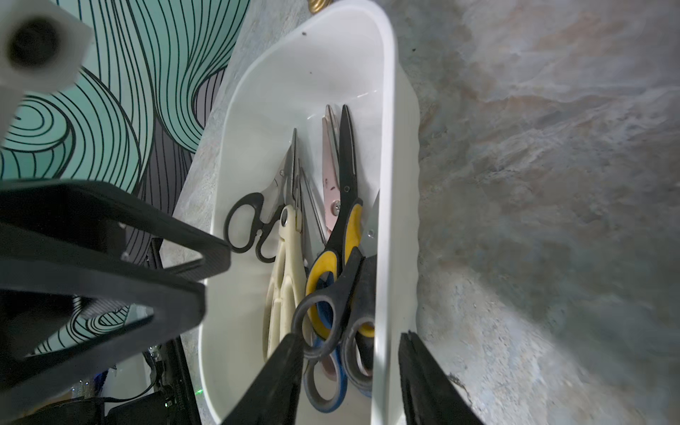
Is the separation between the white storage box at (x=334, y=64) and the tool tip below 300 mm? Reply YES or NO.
YES
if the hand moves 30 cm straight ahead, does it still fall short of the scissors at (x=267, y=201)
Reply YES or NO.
NO
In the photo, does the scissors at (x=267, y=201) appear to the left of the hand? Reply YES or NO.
YES
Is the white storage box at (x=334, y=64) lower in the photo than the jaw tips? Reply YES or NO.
NO
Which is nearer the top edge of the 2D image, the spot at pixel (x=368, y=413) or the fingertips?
the fingertips
